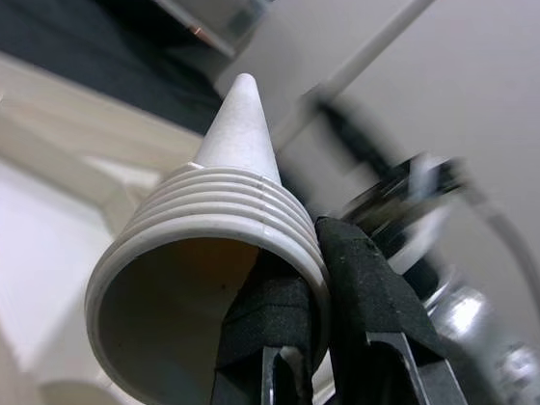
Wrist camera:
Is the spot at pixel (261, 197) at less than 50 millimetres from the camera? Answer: no
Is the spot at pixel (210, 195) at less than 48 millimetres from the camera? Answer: no
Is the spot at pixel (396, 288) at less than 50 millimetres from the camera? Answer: no
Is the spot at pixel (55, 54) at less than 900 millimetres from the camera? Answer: yes
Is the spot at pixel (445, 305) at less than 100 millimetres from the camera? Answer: no
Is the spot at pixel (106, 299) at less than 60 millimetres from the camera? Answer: no
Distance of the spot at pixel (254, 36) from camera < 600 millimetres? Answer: no
